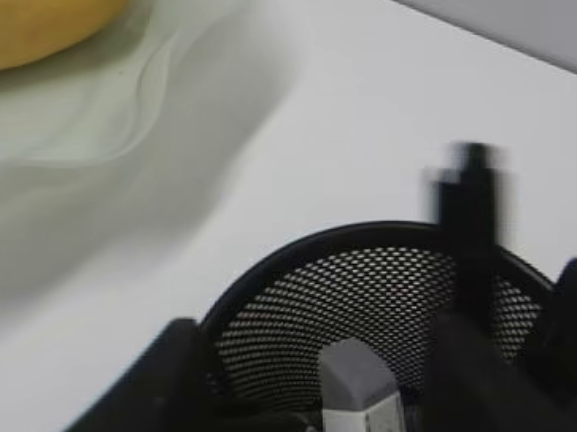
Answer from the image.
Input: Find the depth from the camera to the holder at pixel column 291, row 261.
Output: roughly 16.3cm
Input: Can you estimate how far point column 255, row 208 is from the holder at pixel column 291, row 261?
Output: roughly 11.2cm
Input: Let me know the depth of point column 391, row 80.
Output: roughly 30.0cm
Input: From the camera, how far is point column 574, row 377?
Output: roughly 14.6cm
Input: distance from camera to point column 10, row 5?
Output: roughly 29.1cm
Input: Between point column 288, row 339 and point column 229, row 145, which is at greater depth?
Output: point column 229, row 145
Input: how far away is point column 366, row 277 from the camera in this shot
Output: roughly 16.9cm
